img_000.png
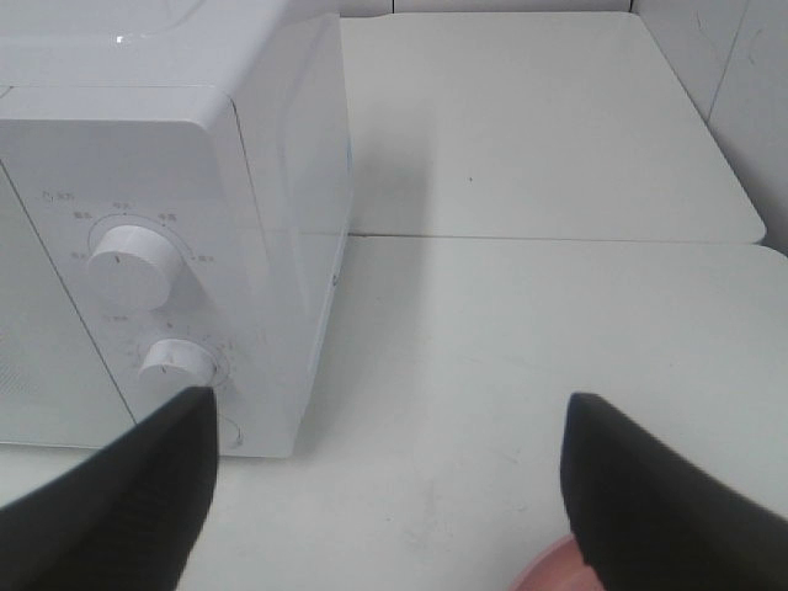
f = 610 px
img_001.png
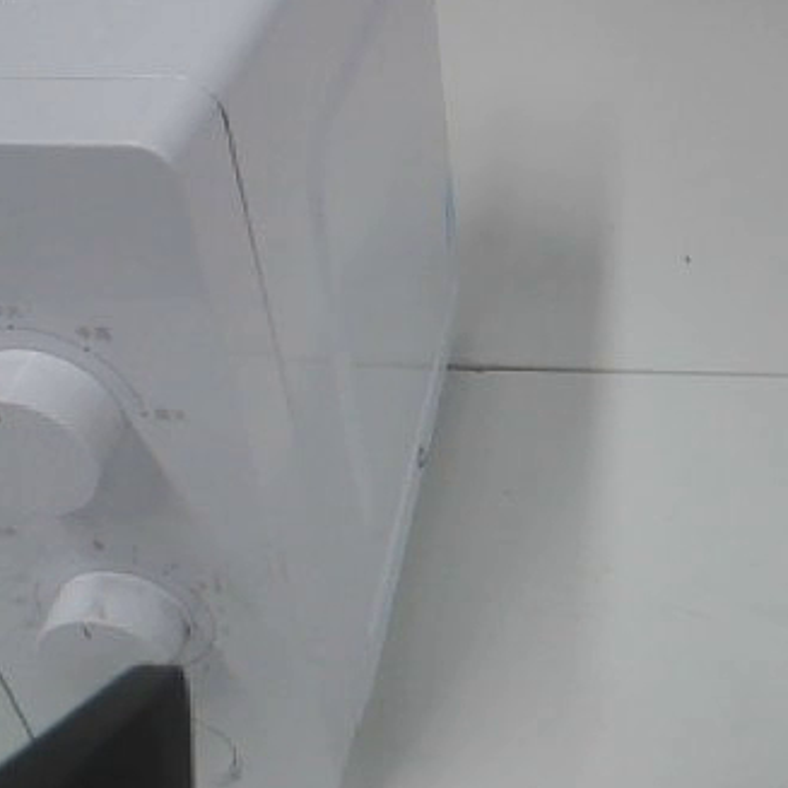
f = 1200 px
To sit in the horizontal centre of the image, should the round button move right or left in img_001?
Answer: right
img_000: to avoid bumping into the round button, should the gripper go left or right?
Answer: right
